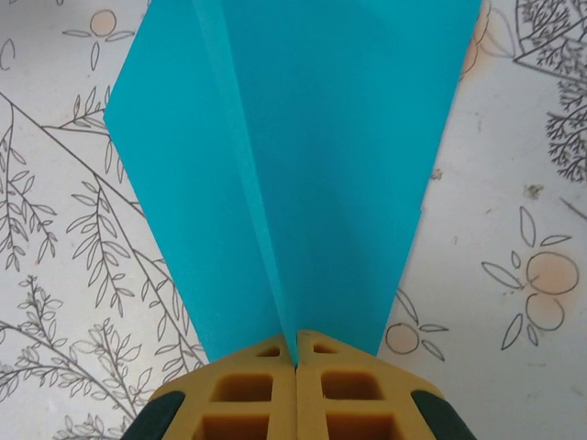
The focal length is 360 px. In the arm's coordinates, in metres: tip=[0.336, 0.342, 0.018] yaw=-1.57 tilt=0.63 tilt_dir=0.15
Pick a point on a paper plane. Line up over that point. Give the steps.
Paper plane: pixel (312, 165)
Spot straight below the gripper: (297, 348)
Gap right in the picture ≈ 0.005 m
Gap up in the picture ≈ 0.050 m
Picture right, in the arm's axes = (cos(yaw), sin(yaw)) = (cos(-1.57), sin(-1.57)) = (0.001, -1.000)
Picture up, in the arm's axes = (-sin(yaw), cos(yaw)) = (1.000, 0.001)
Move = gap right × picture right + gap up × picture up = 0.005 × (0.001, -1.000) + 0.050 × (1.000, 0.001) = (0.050, -0.005) m
New position = tip + move = (0.336, 0.342) + (0.050, -0.005) = (0.386, 0.337) m
Distance to move = √(0.050² + (-0.005)²) = 0.050 m
Lined up to begin with (within 0.02 m)? 0.050 ≥ 0.02, so no
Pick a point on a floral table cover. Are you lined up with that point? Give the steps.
Floral table cover: pixel (514, 230)
Spot straight below the gripper: (297, 348)
Gap right in the picture ≈ 0.058 m
Gap up in the picture ≈ 0.031 m
Picture right, in the arm's axes = (cos(yaw), sin(yaw)) = (cos(-1.57), sin(-1.57)) = (0.001, -1.000)
Picture up, in the arm's axes = (-sin(yaw), cos(yaw)) = (1.000, 0.001)
Move = gap right × picture right + gap up × picture up = 0.058 × (0.001, -1.000) + 0.031 × (1.000, 0.001) = (0.031, -0.058) m
New position = tip + move = (0.336, 0.342) + (0.031, -0.058) = (0.367, 0.284) m
Distance to move = √(0.031² + (-0.058)²) = 0.066 m
Lined up (within 0.02 m)? 0.066 ≥ 0.02, so no
